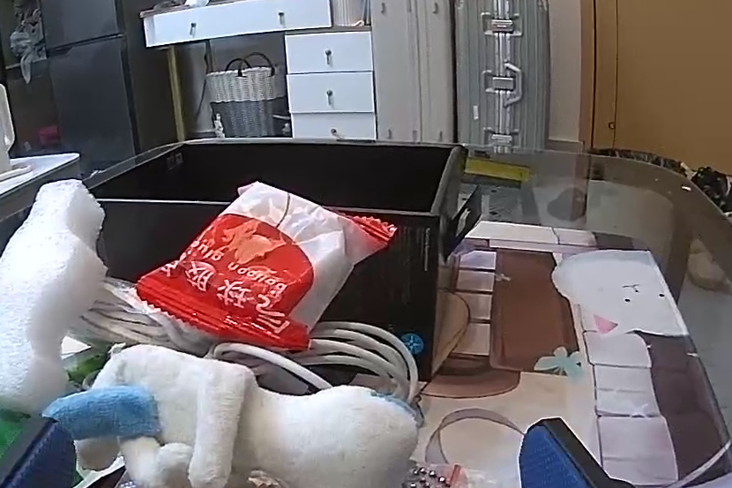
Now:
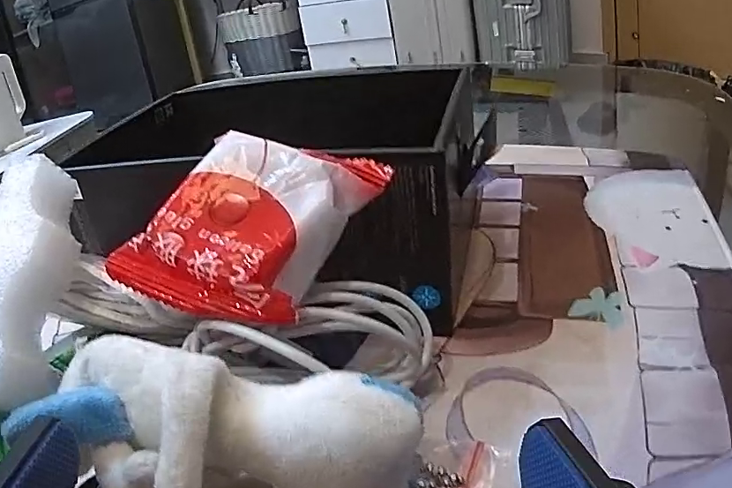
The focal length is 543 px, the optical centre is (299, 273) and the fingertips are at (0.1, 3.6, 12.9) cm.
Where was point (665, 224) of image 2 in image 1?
[625, 297]
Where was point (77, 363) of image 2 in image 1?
[112, 366]
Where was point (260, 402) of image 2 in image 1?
[281, 408]
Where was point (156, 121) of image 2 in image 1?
[168, 167]
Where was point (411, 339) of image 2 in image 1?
[401, 375]
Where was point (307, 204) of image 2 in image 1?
[323, 250]
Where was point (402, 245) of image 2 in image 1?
[395, 296]
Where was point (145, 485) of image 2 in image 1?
[177, 472]
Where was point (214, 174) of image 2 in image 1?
[242, 216]
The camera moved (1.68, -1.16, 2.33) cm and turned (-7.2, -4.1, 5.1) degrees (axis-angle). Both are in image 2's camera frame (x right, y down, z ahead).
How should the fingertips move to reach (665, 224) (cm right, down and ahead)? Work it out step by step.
Match in image 1: (625, 297)
Lens distortion: too large to triangulate
Estimated depth ≈ 23.3 cm
Right of the camera ≈ 18.9 cm
Down from the camera ≈ -2.5 cm
From the fingertips = (right, down, depth) − fingertips = (18.9, -2.5, 23.3) − (0.1, 3.6, 12.9) = (18.8, -6.1, 10.4) cm
Between the fingers? no
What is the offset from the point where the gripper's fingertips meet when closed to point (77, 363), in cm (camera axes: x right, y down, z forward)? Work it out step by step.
Match in image 1: (112, 366)
Lens distortion: too large to triangulate
Estimated depth ≈ 13.2 cm
Right of the camera ≈ -5.8 cm
Down from the camera ≈ 2.3 cm
From the fingertips = (right, down, depth) − fingertips = (-5.8, 2.3, 13.2) − (0.1, 3.6, 12.9) = (-5.9, -1.3, 0.3) cm
Between the fingers? no
